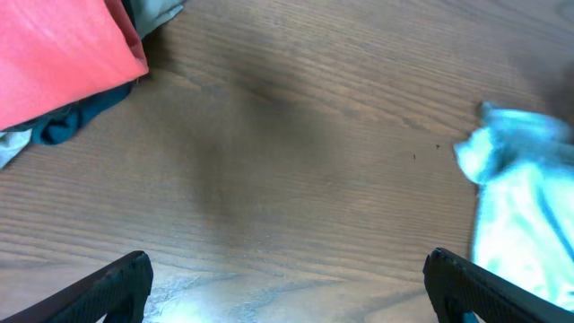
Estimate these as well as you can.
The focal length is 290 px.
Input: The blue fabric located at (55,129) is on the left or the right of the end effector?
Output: left
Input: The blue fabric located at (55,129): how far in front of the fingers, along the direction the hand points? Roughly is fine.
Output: approximately 16 cm
